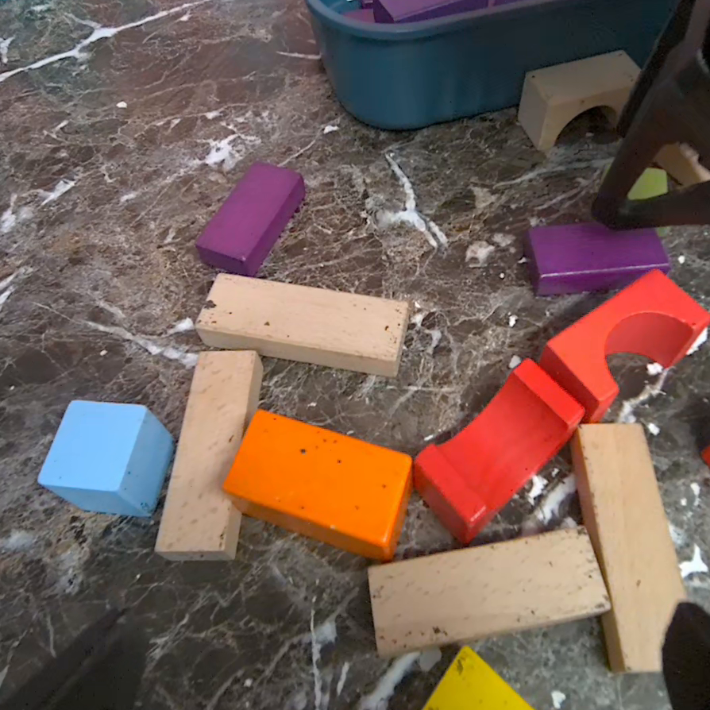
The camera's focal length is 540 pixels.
**I'm wondering how far the orange block @ (314,480) is from the light blue cube @ (113,445). Use cm. A rough figure will do. Format: JSON**
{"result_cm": 7}

**wondering how long the orange block @ (314,480) is
Use cm. A rough figure will do. Format: JSON**
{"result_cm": 6}

**In this picture, how far from the camera is the orange block @ (314,480) in cm? A rough figure will do. Format: JSON**
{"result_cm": 18}

**From where this photo was taken, how far away is the light blue cube in cm? A rough figure will do. Format: JSON**
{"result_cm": 19}

